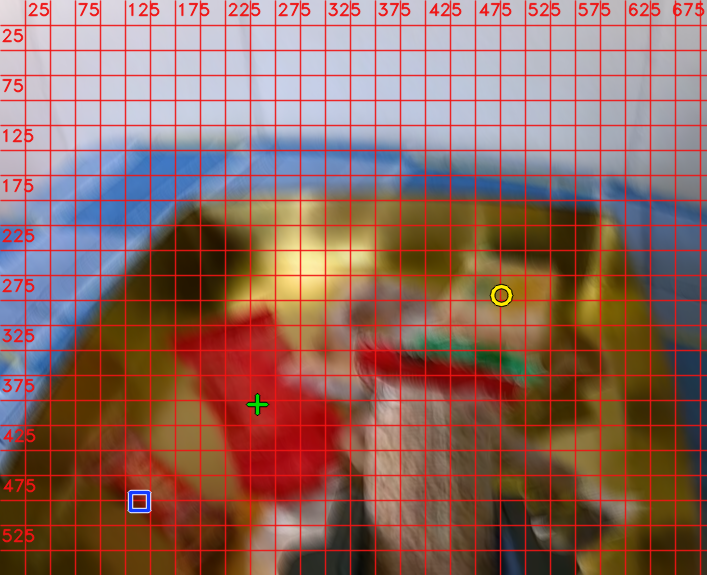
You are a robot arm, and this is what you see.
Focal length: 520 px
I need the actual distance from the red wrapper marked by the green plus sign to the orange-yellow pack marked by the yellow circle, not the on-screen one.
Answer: 13.5 centimeters
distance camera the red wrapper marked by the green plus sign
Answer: 23.3 centimeters
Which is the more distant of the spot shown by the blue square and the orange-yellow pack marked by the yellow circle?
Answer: The orange-yellow pack marked by the yellow circle
